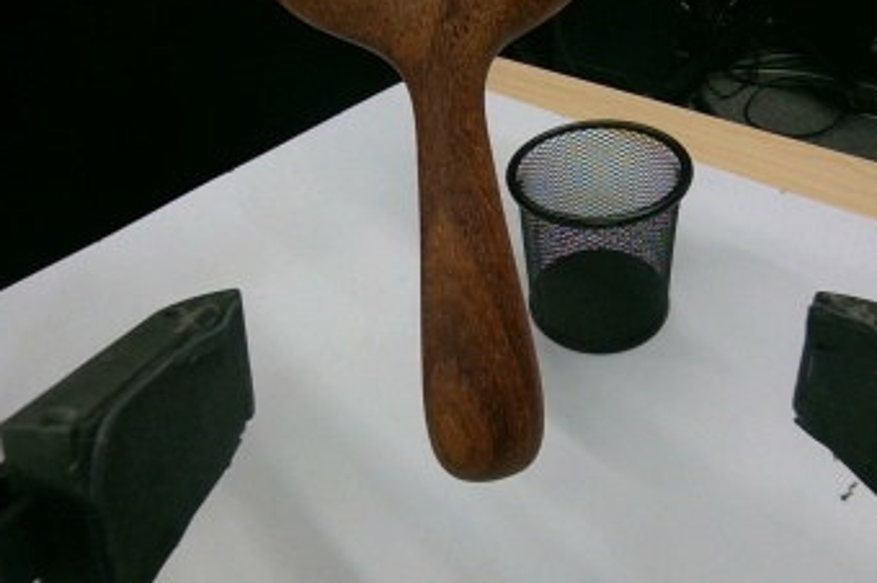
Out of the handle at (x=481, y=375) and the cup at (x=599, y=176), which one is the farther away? cup
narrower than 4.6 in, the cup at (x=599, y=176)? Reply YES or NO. YES
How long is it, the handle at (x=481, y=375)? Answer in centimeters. 9.6
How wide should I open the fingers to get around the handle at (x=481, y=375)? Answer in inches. 0.9
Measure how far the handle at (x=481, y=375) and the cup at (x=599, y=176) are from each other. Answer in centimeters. 21.5
